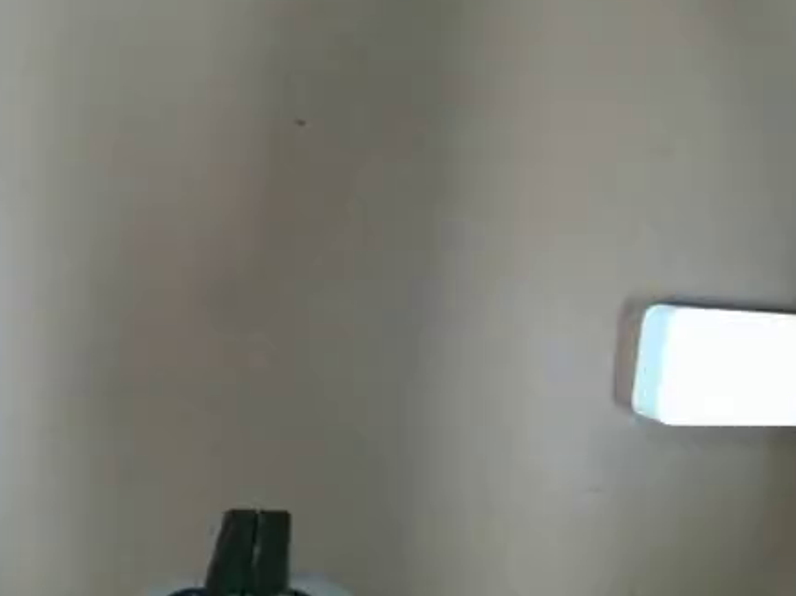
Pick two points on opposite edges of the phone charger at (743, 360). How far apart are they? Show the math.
True size ≈ 8.6 cm
Endpoints: (738, 424), (747, 311)
Size in the image = √((747 - 738)² + (424 - 311)²) = 113 px
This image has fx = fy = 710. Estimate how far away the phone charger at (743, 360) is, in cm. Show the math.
Depth = focal length × true size / size in the image = 710 × 8.6 / 113 = 54.0 cm
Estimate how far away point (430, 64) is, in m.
0.455
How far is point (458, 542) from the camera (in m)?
0.503
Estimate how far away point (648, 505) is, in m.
0.552
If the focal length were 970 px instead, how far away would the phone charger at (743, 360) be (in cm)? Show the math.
Depth = focal length × true size / size in the image = 970 × 8.6 / 113 = 73.8 cm
